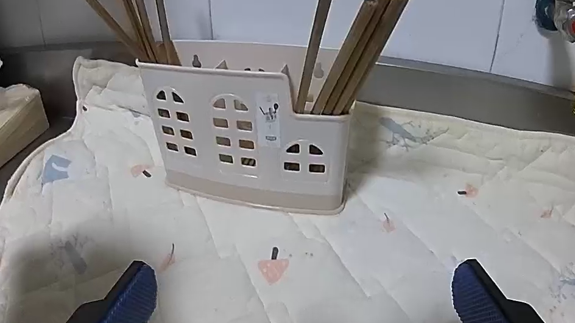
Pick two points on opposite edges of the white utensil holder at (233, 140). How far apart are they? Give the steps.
Real size ≈ 15.2 cm
Edge pixels: (236, 201), (247, 43)
Apparent size = √((247 - 236)² + (201 - 43)²) = 158 px
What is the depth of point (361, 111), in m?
0.40
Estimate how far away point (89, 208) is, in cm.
34.7
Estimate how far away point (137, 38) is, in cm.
30.3
